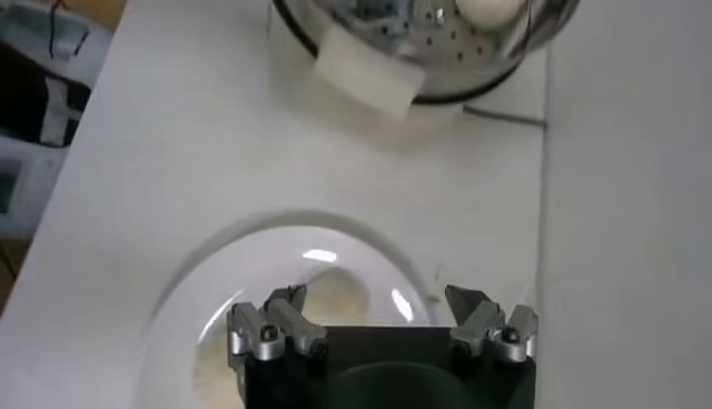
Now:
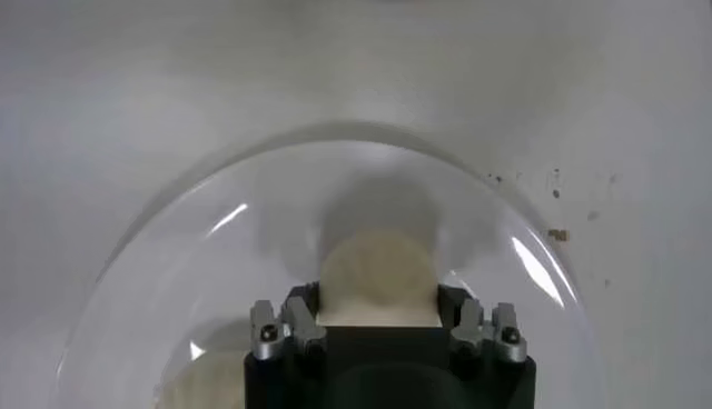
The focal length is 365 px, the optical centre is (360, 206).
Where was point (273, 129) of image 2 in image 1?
[293, 201]
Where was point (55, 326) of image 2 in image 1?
[148, 299]
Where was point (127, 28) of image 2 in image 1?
[216, 127]
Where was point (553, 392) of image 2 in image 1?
hidden
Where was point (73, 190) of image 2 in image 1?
[171, 220]
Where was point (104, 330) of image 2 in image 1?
[182, 305]
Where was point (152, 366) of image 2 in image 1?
[204, 330]
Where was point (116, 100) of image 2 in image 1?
[203, 170]
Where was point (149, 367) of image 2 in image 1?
[203, 331]
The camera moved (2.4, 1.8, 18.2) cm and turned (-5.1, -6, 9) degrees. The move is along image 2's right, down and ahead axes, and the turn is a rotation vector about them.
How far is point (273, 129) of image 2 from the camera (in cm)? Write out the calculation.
Same point in image 1: (293, 201)
Lens distortion: small
With the camera's turn undone = (293, 201) rotated by (5.1, 6, -9) degrees = (329, 176)
Parallax in x = 329 - 273 = 56 px
Pixels from centre = 329 - 360 = -31 px
Depth = (focal length * move right - pixels from centre * move ahead) / parallax = (365 * 2.4 - (-31) * 18.2) / 56 = (876 - (-564.2)) / 56 = 1440.2 / 56 = 25.7 cm
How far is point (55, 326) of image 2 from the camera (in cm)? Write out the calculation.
Same point in image 1: (148, 299)
Lens distortion: small
With the camera's turn undone = (148, 299) rotated by (5.1, 6, -9) degrees = (213, 288)
Parallax in x = 213 - 55 = 158 px
Pixels from centre = 213 - 360 = -147 px
Depth = (focal length * move right - pixels from centre * move ahead) / parallax = (365 * 2.4 - (-147) * 18.2) / 158 = (876 - (-2675.4)) / 158 = 3551.4 / 158 = 22.5 cm
